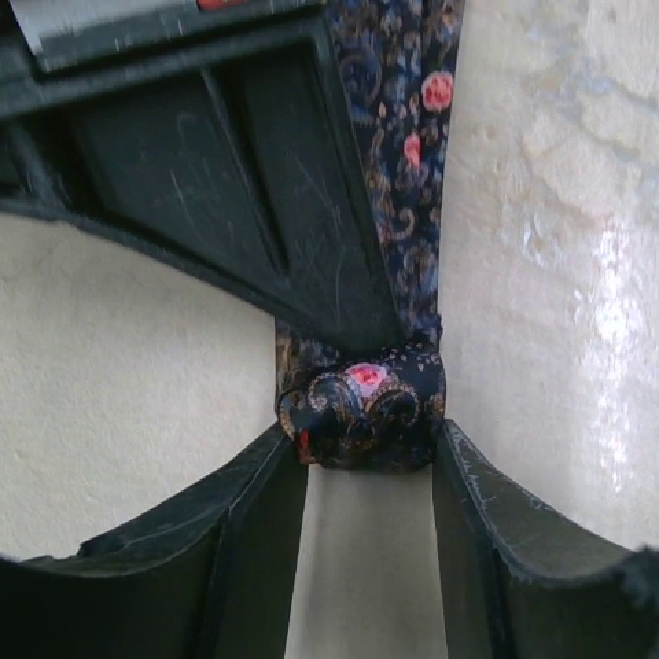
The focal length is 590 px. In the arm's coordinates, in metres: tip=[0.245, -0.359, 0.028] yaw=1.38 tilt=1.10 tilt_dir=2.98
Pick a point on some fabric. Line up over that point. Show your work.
Fabric: at (397, 35)
Spot straight below the gripper: (369, 429)
Gap right in the picture ≈ 0.007 m
Gap up in the picture ≈ 0.107 m
Picture right, in the arm's axes = (cos(yaw), sin(yaw)) = (cos(1.38), sin(1.38)) = (0.190, 0.982)
Picture up, in the arm's axes = (-sin(yaw), cos(yaw)) = (-0.982, 0.190)
Move = gap right × picture right + gap up × picture up = 0.007 × (0.190, 0.982) + 0.107 × (-0.982, 0.190) = (-0.104, 0.027) m
Target = tip + move = (0.245, -0.359) + (-0.104, 0.027) = (0.141, -0.332) m
Distance to move = √((-0.104)² + 0.027²) = 0.107 m
Lined up before the move (within 0.02 m)? 0.107 ≥ 0.02, so no
